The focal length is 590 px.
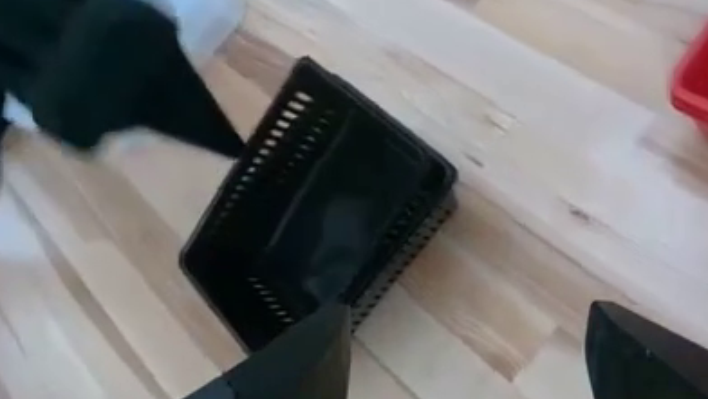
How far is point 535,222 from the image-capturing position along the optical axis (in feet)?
1.137

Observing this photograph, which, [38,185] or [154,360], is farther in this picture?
[38,185]

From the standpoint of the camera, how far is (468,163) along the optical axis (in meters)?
0.379

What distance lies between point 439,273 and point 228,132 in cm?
15.5

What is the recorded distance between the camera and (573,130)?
13.80 inches

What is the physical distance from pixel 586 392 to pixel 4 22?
0.323 m

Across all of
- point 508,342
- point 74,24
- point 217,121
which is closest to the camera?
point 74,24

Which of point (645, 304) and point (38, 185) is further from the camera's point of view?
point (38, 185)

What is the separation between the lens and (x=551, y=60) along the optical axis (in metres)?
0.370

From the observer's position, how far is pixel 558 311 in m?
0.326

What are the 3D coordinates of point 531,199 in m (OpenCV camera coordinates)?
(0.110, 0.000, 0.352)

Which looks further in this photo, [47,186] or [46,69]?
[47,186]

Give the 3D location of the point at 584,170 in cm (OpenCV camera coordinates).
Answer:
(13.8, -1.7, 34.0)

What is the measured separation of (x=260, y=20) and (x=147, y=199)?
18.0cm

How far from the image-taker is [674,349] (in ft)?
0.258

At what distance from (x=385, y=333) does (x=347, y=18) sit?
24.4 cm

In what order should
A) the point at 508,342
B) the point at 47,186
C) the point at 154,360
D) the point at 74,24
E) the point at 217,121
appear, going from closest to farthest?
1. the point at 74,24
2. the point at 217,121
3. the point at 508,342
4. the point at 154,360
5. the point at 47,186

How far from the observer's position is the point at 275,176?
394 mm

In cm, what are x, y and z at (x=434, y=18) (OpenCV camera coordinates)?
(5.8, -12.9, 42.2)

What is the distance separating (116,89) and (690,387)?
0.209 meters

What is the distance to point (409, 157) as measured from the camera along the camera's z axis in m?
0.397

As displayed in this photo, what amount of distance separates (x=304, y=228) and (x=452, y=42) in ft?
0.546

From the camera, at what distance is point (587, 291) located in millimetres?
321
